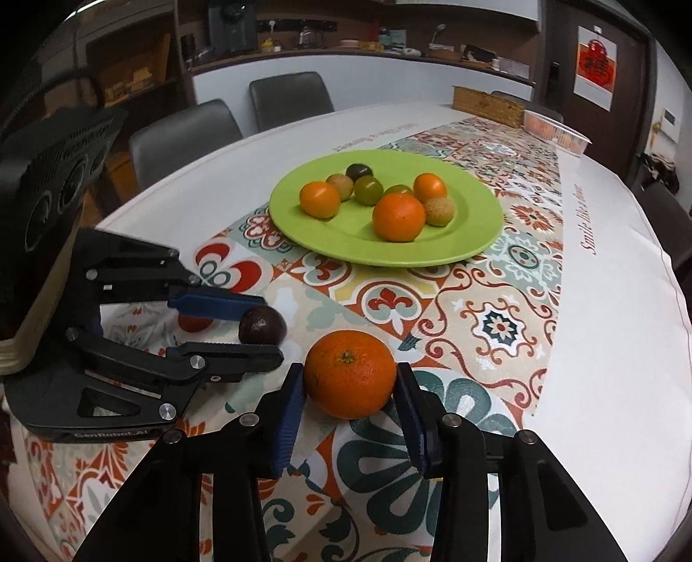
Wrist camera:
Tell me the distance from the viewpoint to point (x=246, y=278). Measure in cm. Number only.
18.9
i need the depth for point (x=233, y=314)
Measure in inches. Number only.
5.7
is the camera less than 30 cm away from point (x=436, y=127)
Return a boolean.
false
